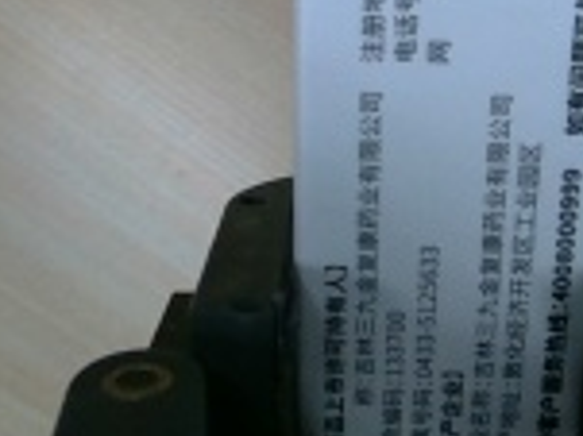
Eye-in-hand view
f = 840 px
**Taking the point at <407, 156> as the closer one, how much farther is the point at <110, 260>, in centimeters? Just the number.**
15.5

**How far from the camera would you say the printed carton @ <457, 21> is, in centimeters? Just the number.**
7.4

**Depth comparison between the point at <133, 380> and the point at <83, 241>: which is farther?**
point at <83, 241>

**How far away from the viewer does the point at <113, 48> sit, in centimeters? Just the number.**
21.6

**need distance the point at <113, 48> to the printed carton @ <457, 21>
I need it in centimeters. Just the number.**
15.7

**Compute the norm of the vector from the point at <133, 380> to the point at <554, 360>. I need it in centimeters. Just the number.**
4.1

**How far does the point at <449, 364> lie from the point of view of this shot, in centimeters? Just the number.**
8.3

